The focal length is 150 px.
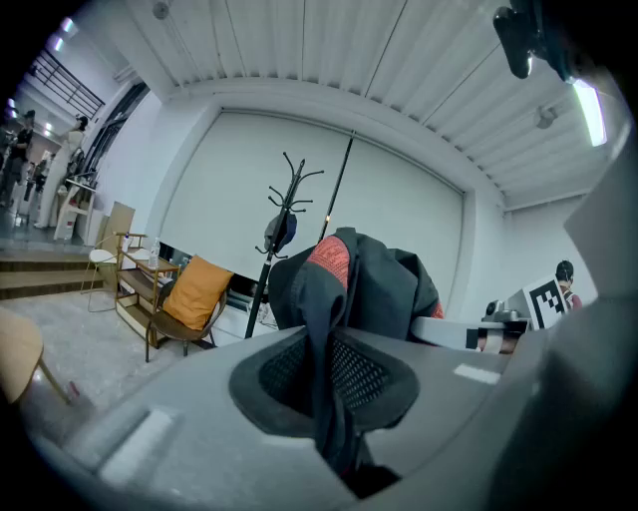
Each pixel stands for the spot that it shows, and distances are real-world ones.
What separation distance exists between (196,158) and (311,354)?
222.9 cm

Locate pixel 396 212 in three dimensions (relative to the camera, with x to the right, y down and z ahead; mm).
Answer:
(817, -443, 1451)

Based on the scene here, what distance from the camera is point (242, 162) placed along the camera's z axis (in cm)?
135.0

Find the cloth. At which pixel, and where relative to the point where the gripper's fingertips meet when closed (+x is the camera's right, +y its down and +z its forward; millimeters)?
[321, 349], offset (-6, 10, -20)

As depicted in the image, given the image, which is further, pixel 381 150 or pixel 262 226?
pixel 381 150

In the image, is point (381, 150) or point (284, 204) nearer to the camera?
point (284, 204)

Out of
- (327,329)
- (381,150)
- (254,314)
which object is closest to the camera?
(327,329)

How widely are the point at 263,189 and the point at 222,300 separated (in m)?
1.066

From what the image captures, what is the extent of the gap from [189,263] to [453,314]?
2.847m

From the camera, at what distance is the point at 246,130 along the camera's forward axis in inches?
54.02

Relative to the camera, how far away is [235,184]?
1.331m

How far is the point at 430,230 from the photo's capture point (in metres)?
1.482

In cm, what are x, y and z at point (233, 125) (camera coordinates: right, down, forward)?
(-104.3, -158.7, 136.3)

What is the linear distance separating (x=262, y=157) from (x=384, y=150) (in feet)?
4.536

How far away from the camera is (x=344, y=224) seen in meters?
1.394

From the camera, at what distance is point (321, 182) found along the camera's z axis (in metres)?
1.400

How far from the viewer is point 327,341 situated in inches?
3.68

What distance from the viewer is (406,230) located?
145.0 cm
